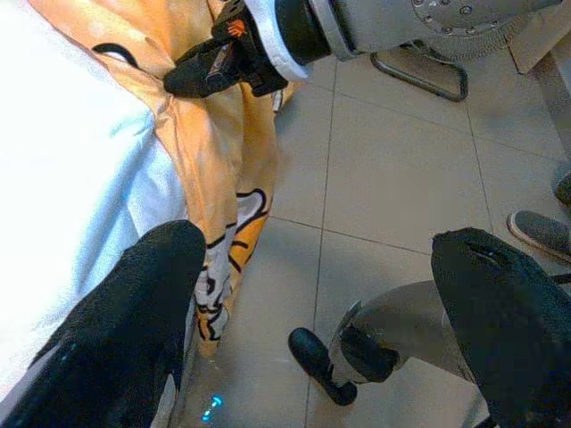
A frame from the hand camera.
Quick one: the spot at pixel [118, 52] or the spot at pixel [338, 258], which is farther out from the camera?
the spot at pixel [338, 258]
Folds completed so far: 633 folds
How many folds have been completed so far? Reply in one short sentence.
So far, 633 folds have been completed.
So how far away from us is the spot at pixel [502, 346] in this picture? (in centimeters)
7.0cm
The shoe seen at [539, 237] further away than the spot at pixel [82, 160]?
yes
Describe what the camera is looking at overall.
The view looks down at a pale tiled floor beside a white surface with orange patterned fabric along its edge. A grey robotic arm with a black gripper reaches in from the top and touches the fabric, while large dark gripper fingers show at the bottom. Dark footwear is visible at the right edge.
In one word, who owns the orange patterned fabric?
Unknown
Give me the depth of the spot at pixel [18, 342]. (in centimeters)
17.0cm
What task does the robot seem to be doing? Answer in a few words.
Handling or arranging the orange fabric
